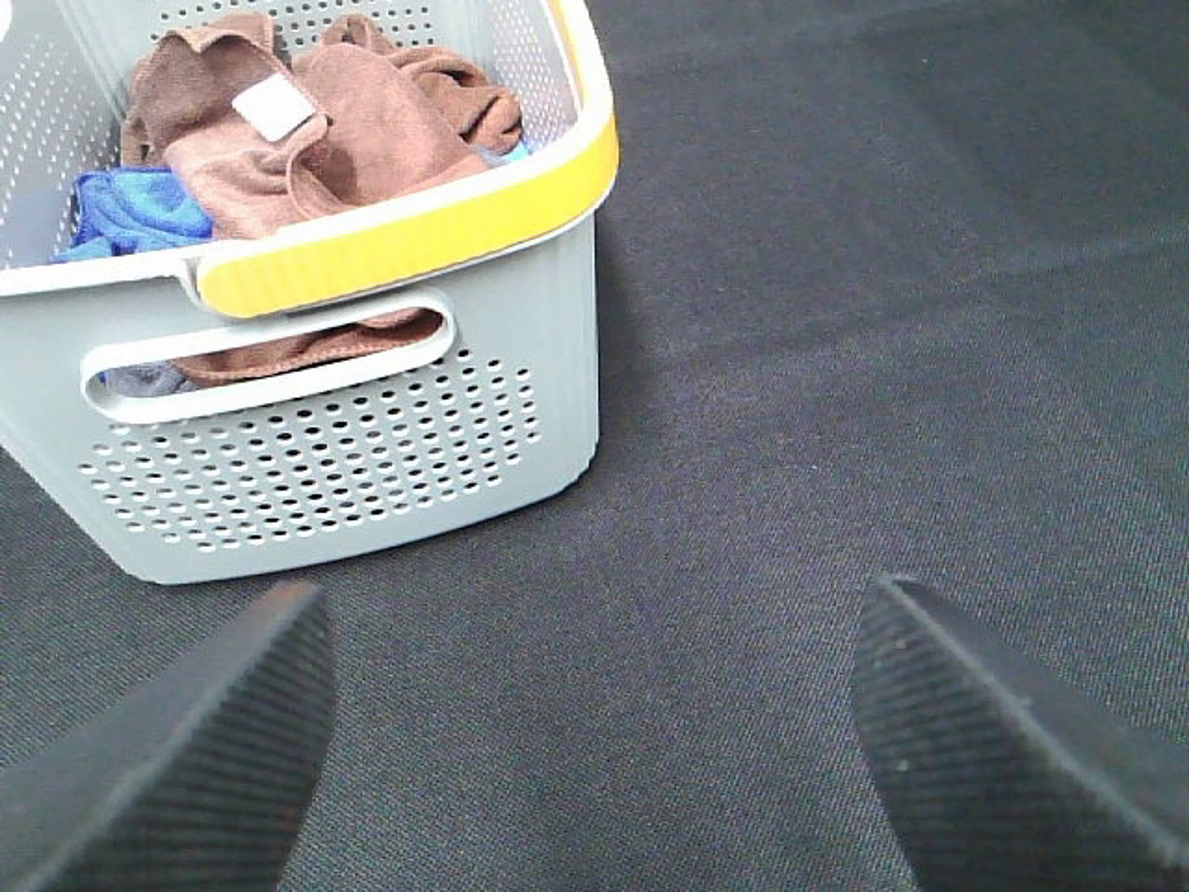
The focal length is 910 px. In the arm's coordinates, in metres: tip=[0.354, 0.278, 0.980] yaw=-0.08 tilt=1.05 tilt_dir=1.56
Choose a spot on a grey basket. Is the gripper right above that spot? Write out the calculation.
Grey basket: pixel (372, 446)
Spot straight below the gripper: below the image
Gap right in the image ≈ -0.101 m
Gap up in the image ≈ 0.163 m
Image right, in the arm's axes = (cos(yaw), sin(yaw)) = (cos(-0.08), sin(-0.08)) = (0.997, -0.080)
Image up, in the arm's axes = (-sin(yaw), cos(yaw)) = (0.080, 0.997)
Move = gap right × image right + gap up × image up = -0.101 × (0.997, -0.080) + 0.163 × (0.080, 0.997) = (-0.088, 0.171) m
Target = tip + move = (0.354, 0.278) + (-0.088, 0.171) = (0.266, 0.449) m
Length of the move = √((-0.088)² + 0.171²) = 0.192 m
Lined up (within 0.02 m)? 0.192 ≥ 0.02, so no
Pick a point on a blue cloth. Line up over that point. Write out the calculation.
Blue cloth: pixel (121, 209)
Spot straight below the gripper: below the image
Gap right in the image ≈ -0.255 m
Gap up in the image ≈ 0.324 m
Image right, in the arm's axes = (cos(yaw), sin(yaw)) = (cos(-0.08), sin(-0.08)) = (0.997, -0.080)
Image up, in the arm's axes = (-sin(yaw), cos(yaw)) = (0.080, 0.997)
Move = gap right × image right + gap up × image up = -0.255 × (0.997, -0.080) + 0.324 × (0.080, 0.997) = (-0.228, 0.343) m
Target = tip + move = (0.354, 0.278) + (-0.228, 0.343) = (0.126, 0.621) m
Length of the move = √((-0.228)² + 0.343²) = 0.412 m
Lined up before moving (within 0.02 m)? 0.412 ≥ 0.02, so no
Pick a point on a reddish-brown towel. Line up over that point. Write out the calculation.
Reddish-brown towel: pixel (326, 121)
Spot straight below the gripper: below the image
Gap right in the image ≈ -0.154 m
Gap up in the image ≈ 0.371 m
Image right, in the arm's axes = (cos(yaw), sin(yaw)) = (cos(-0.08), sin(-0.08)) = (0.997, -0.080)
Image up, in the arm's axes = (-sin(yaw), cos(yaw)) = (0.080, 0.997)
Move = gap right × image right + gap up × image up = -0.154 × (0.997, -0.080) + 0.371 × (0.080, 0.997) = (-0.124, 0.382) m
Target = tip + move = (0.354, 0.278) + (-0.124, 0.382) = (0.230, 0.660) m
Length of the move = √((-0.124)² + 0.382²) = 0.402 m
Lined up before moving (within 0.02 m)? 0.402 ≥ 0.02, so no
